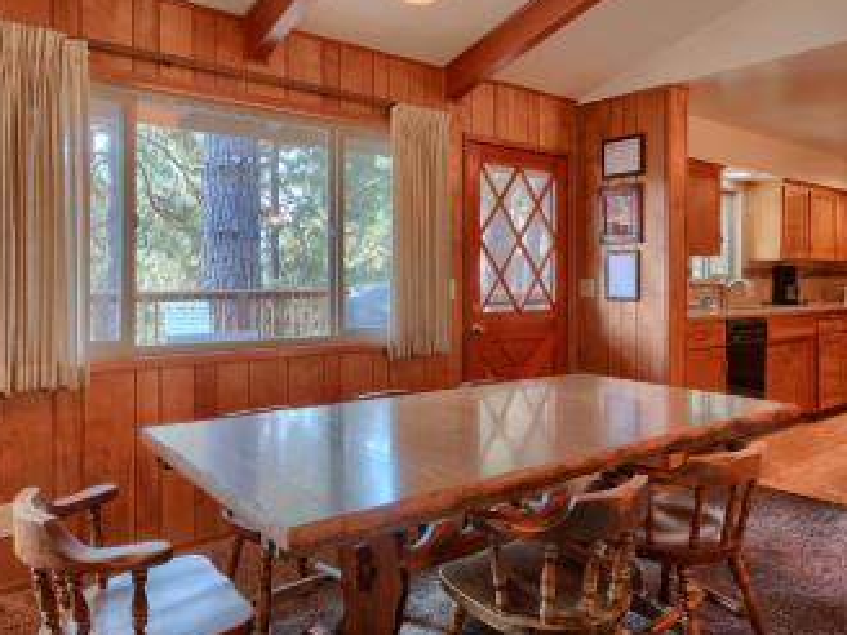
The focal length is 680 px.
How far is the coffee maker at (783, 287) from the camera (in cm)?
635.9
